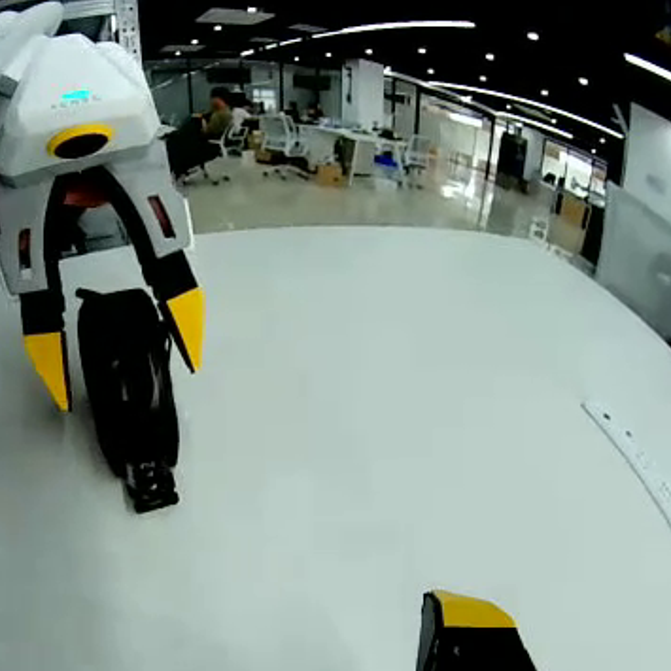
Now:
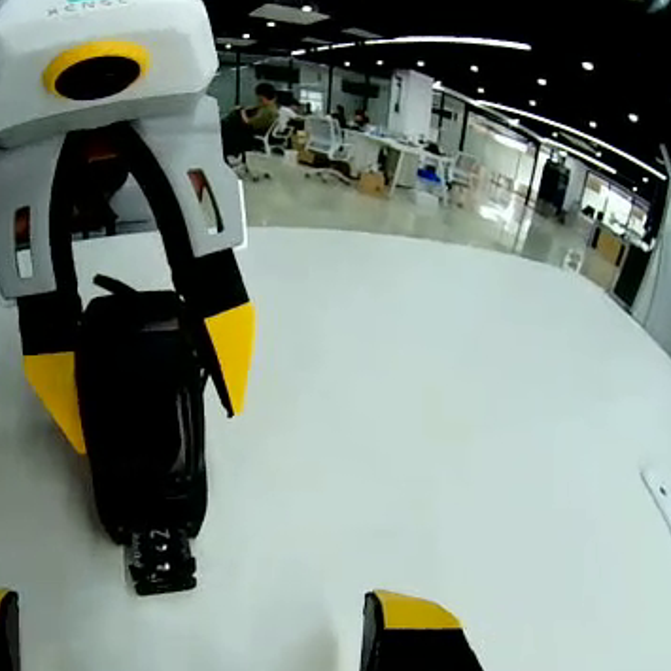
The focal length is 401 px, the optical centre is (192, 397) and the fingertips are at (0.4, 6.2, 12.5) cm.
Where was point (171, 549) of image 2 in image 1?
[156, 474]
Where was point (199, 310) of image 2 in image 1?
[163, 295]
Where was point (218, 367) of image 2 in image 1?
[179, 335]
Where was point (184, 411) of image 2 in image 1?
[158, 367]
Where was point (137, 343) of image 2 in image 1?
[120, 314]
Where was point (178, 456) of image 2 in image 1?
[153, 398]
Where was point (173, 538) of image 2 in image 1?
[158, 467]
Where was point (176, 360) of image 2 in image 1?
[149, 325]
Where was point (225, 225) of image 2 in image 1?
[177, 233]
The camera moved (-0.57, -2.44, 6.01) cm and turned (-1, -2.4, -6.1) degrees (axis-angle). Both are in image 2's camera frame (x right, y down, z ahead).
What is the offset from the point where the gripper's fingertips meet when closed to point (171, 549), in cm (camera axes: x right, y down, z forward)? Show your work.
In image 1: (156, 474)
Lens distortion: small
Without the rotation = (156, 474) rotated by (1, 2.4, 6.1) degrees = (165, 463)
Disparity in y = 463 − 549 = -86 px
Pixels from centre = 463 − 397 = 66 px
Depth = (focal length × move down − pixels from centre × move ahead) ÷ disparity = (401 × (-2.44) − 66 × 6.01) ÷ (-86) = (-978.44 − 396.66) ÷ (-86) = -1375.1 ÷ (-86) = 16.0 cm
Right of the camera ≈ -0.9 cm
Down from the camera ≈ 6.4 cm
From the fingertips = (right, down, depth) − fingertips = (-0.9, 6.4, 16.0) − (0.4, 6.2, 12.5) = (-1.3, 0.2, 3.5) cm
Between the fingers? no
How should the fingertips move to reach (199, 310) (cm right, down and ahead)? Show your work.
In image 1: (163, 295)
Lens distortion: too large to triangulate
Depth by eye ≈ 15.2 cm
Right of the camera = (x − centre x) × depth ÷ focal length = (199 − 192) × 15.2 ÷ 401 = 0.3 cm
Down from the camera = (y − centre y) × depth ÷ focal length = (310 − 397) × 15.2 ÷ 401 = -3.3 cm
From the fingertips = (right, down, depth) − fingertips = (0.3, -3.3, 15.2) − (0.4, 6.2, 12.5) = (-0.1, -9.5, 2.7) cm
Between the fingers? no
